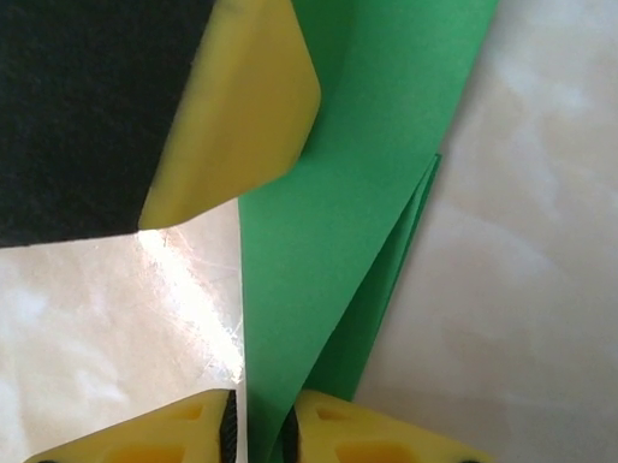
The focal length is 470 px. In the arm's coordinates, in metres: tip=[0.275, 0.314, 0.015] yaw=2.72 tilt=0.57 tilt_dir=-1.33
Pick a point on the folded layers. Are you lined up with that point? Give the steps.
Folded layers: at (352, 180)
Where the gripper would land: (261, 411)
Offset right in the picture ≈ 0.018 m
Offset up in the picture ≈ 0.045 m
Picture right, in the arm's axes = (cos(yaw), sin(yaw)) = (cos(2.72), sin(2.72)) = (-0.912, 0.409)
Picture up, in the arm's axes = (-sin(yaw), cos(yaw)) = (-0.409, -0.912)
Move = offset right × picture right + offset up × picture up = 0.018 × (-0.912, 0.409) + 0.045 × (-0.409, -0.912) = (-0.035, -0.034) m
Target = tip + move = (0.275, 0.314) + (-0.035, -0.034) = (0.240, 0.280) m
Distance to move = √((-0.035)² + (-0.034)²) = 0.049 m
Lined up (within 0.02 m)? 0.049 ≥ 0.02, so no
